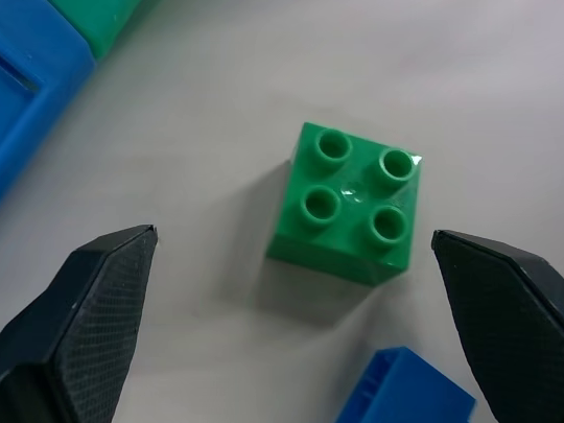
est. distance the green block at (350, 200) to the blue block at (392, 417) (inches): 2.0
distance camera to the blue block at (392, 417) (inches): 3.6
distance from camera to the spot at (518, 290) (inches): 2.8
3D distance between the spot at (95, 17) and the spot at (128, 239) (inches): 2.5
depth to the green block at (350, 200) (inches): 4.1
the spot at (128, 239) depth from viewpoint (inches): 3.2
